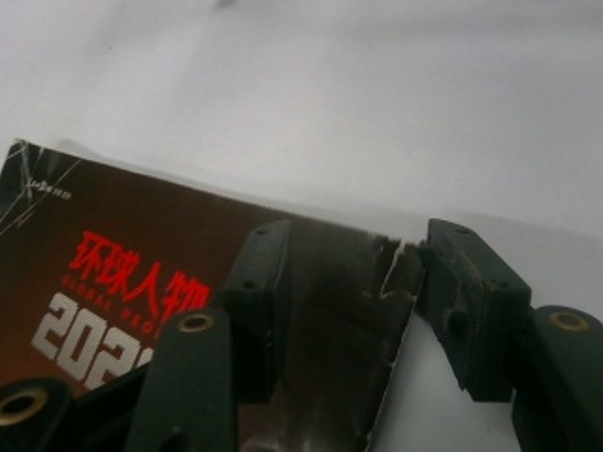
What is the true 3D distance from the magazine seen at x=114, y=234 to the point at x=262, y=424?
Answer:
Measured in 3D, the distance from the magazine seen at x=114, y=234 to the point at x=262, y=424 is 10.7 cm.
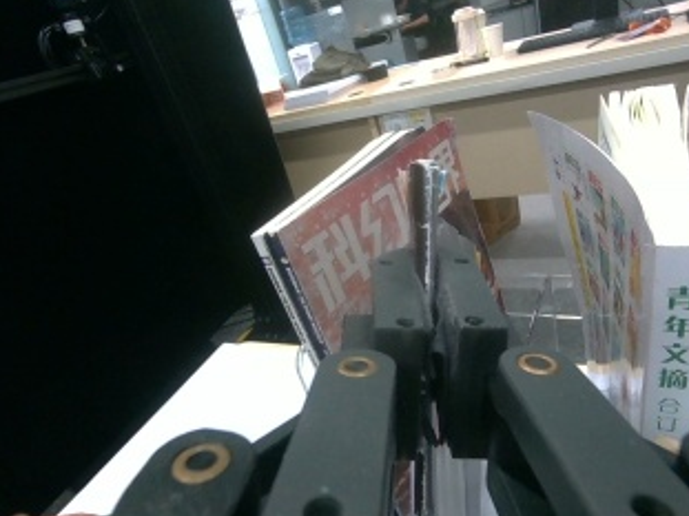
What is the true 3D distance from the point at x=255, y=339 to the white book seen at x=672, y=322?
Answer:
Measured in 3D, the distance from the point at x=255, y=339 to the white book seen at x=672, y=322 is 168.5 cm.
